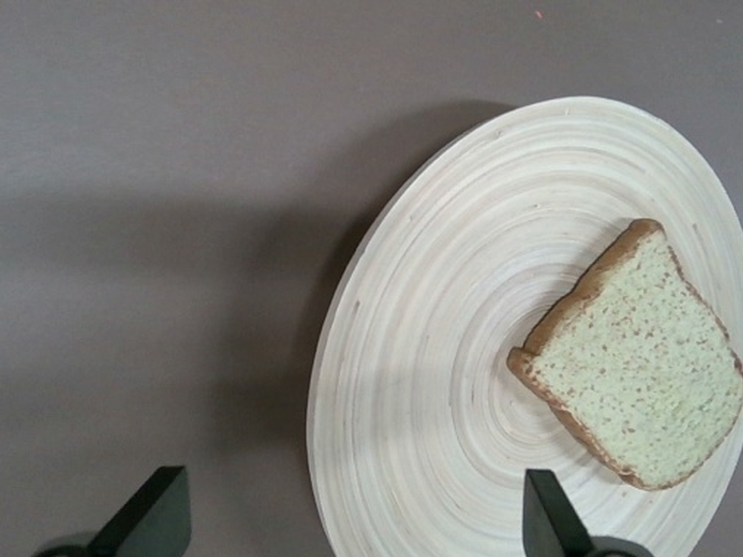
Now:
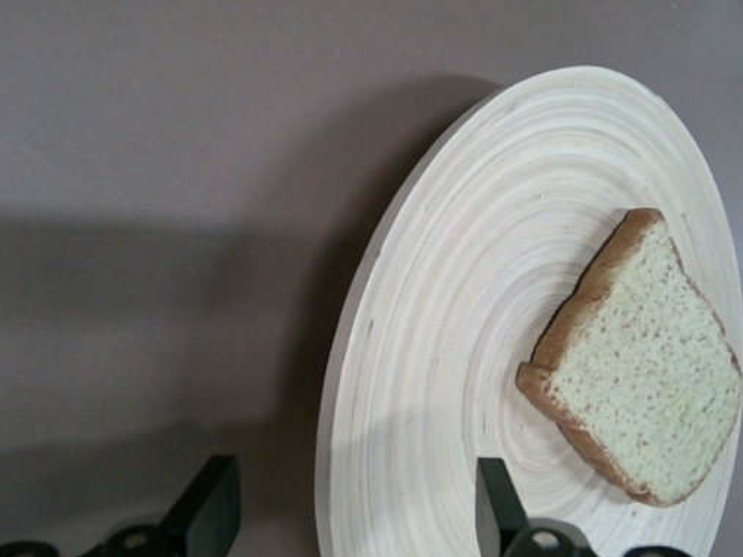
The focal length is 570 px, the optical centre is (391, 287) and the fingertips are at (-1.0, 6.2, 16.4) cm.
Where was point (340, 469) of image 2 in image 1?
[325, 408]
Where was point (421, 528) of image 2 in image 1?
[402, 467]
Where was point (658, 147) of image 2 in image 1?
[664, 163]
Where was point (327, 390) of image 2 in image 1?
[319, 348]
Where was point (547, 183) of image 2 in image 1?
[543, 195]
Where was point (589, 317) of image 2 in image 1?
[577, 313]
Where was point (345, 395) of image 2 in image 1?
[330, 354]
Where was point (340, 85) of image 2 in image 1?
[361, 113]
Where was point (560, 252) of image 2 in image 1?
[559, 255]
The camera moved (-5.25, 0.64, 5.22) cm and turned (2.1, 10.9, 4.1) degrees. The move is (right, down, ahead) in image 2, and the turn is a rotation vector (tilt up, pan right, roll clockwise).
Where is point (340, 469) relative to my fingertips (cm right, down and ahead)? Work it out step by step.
Same point in image 1: (325, 408)
Lens distortion: small
With the camera's turn undone = (325, 408) rotated by (-2.1, -10.9, -4.1) degrees = (220, 444)
Disparity in x = 220 - 340 = -120 px
Pixels from centre = 220 - 391 = -171 px
Depth = (focal length × move right - pixels from centre × move ahead) / disparity = (570 × (-5.25) - (-171) × 5.22) / (-120) = (-2992.5 - (-892.62)) / (-120) = -2099.88 / (-120) = 17.5 cm
Right of the camera = (x - centre x) × depth / focal length = (340 - 391) × 17.5 / 570 = -1.6 cm
Down from the camera = (y - centre y) × depth / focal length = (469 - 287) × 17.5 / 570 = 5.6 cm
Offset = (right, down, depth) - fingertips = (-1.6, 5.6, 17.5) - (-1.0, 6.2, 16.4) = (-0.6, -0.6, 1.1) cm
Would closing now pinch that exact spot? maybe
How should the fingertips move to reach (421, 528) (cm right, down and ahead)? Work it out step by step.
Same point in image 1: (402, 467)
Lens distortion: small
With the camera's turn undone = (402, 467) rotated by (-2.1, -10.9, -4.1) degrees = (306, 495)
Disparity in x = 306 - 421 = -115 px
Pixels from centre = 306 - 391 = -85 px
Depth = (focal length × move right - pixels from centre × move ahead) / disparity = (570 × (-5.25) - (-85) × 5.22) / (-115) = (-2992.5 - (-443.7)) / (-115) = -2548.8 / (-115) = 22.2 cm
Right of the camera = (x - centre x) × depth / focal length = (421 - 391) × 22.2 / 570 = 1.2 cm
Down from the camera = (y - centre y) × depth / focal length = (528 - 287) × 22.2 / 570 = 9.4 cm
Offset = (right, down, depth) - fingertips = (1.2, 9.4, 22.2) - (-1.0, 6.2, 16.4) = (2.2, 3.2, 5.8) cm
Would closing now pinch that exact spot? no
